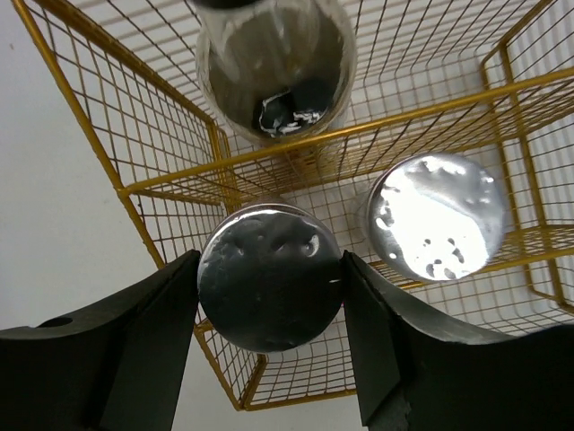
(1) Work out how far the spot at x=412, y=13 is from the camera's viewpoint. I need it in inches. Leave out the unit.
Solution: 12.7
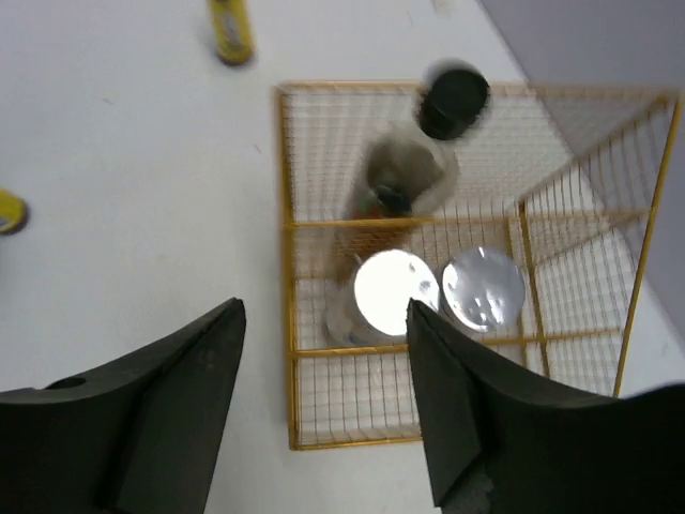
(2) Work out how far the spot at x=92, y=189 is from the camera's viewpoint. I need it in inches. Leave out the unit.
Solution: 18.1
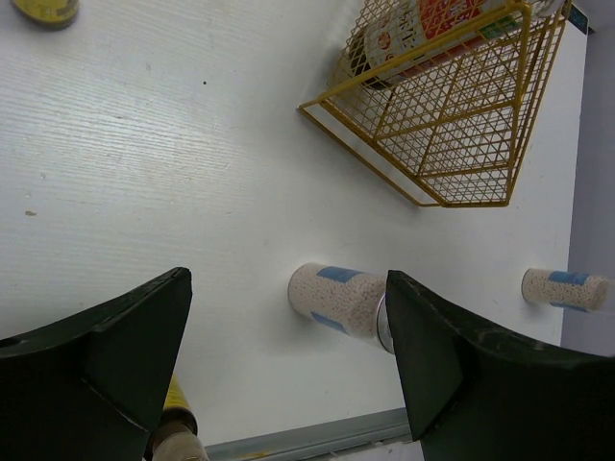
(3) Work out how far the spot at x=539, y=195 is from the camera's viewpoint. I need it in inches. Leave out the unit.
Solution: 25.8
